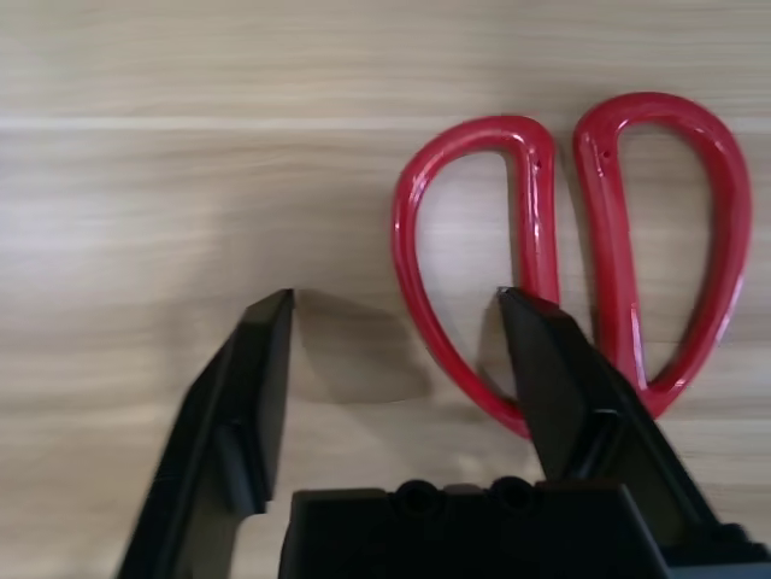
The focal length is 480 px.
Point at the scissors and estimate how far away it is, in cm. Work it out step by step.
Location: (521, 138)
Edge pixels: (652, 91), (688, 382)
Size in the image = √((688 − 652)² + (382 − 91)²) = 293 px
True size ≈ 8.4 cm
Depth = focal length × true size / size in the image = 480 × 8.4 / 293 = 13.8 cm
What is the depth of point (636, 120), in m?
0.131
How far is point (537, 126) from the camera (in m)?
0.132
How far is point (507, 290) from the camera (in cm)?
13.9
